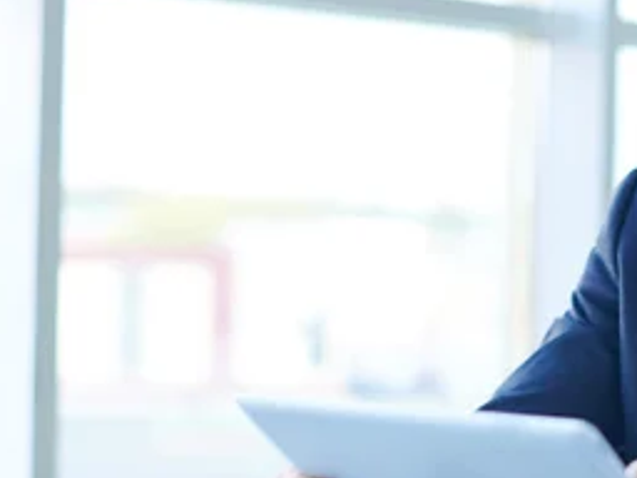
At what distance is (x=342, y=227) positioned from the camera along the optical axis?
3964 mm

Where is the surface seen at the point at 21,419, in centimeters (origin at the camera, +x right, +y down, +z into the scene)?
(-60, 36, 326)

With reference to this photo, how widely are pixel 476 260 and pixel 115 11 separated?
1215 mm

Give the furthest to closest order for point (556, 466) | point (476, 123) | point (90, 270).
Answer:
1. point (476, 123)
2. point (90, 270)
3. point (556, 466)

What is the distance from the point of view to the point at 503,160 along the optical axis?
167 inches

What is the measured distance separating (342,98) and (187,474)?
0.99m

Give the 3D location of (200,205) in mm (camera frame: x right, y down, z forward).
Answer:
(-277, -79, 3778)

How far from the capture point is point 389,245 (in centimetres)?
403

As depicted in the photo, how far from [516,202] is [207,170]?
932 millimetres

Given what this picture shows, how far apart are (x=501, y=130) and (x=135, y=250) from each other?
3.68 feet

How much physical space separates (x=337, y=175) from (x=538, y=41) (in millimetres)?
674

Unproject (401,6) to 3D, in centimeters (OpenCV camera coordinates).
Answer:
(20, -56, 381)

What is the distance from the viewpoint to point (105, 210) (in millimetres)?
3553

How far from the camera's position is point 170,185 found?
3713 millimetres

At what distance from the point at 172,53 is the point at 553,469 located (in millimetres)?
2676

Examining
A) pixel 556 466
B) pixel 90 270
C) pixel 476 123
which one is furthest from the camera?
pixel 476 123

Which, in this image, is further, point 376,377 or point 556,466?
point 376,377

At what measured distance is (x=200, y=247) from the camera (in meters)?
3.81

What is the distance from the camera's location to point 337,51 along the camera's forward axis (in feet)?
12.8

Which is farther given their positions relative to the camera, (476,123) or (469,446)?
(476,123)

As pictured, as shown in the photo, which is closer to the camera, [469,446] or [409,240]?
[469,446]

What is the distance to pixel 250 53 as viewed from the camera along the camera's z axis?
12.4 ft

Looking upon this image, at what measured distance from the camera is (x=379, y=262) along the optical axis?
4.02 meters
